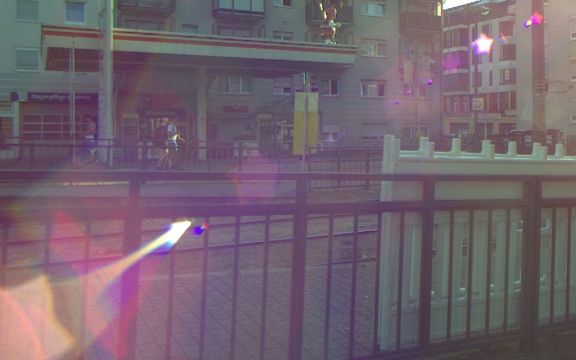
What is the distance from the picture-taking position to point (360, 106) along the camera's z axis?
4323cm

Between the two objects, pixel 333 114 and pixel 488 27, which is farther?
pixel 488 27

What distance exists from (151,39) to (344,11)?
20.1m

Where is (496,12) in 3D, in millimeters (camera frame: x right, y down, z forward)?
(26777, -20639, 72045)

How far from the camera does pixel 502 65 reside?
72.3m

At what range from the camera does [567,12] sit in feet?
123

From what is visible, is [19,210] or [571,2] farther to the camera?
[571,2]

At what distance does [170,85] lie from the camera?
124 feet

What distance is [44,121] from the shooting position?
36192mm

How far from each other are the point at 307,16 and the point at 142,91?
11.9 m

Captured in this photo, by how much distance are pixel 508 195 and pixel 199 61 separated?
91.9 feet

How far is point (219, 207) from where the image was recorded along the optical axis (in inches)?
406

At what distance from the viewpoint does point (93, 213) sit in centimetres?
997

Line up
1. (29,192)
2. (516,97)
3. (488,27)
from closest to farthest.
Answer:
(29,192) < (516,97) < (488,27)

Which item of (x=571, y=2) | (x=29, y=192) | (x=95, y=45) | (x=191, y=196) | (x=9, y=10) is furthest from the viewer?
(x=571, y=2)

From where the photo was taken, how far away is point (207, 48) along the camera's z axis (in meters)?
25.0

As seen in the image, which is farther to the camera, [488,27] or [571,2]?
[488,27]

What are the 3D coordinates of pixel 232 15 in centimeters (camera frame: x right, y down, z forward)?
(-362, -1045, 3915)

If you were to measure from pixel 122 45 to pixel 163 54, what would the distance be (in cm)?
480

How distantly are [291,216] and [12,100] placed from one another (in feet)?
99.8

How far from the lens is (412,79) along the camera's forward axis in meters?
15.7

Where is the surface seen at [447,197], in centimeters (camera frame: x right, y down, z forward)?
(80, 9, 290)

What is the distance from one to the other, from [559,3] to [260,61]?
22204mm
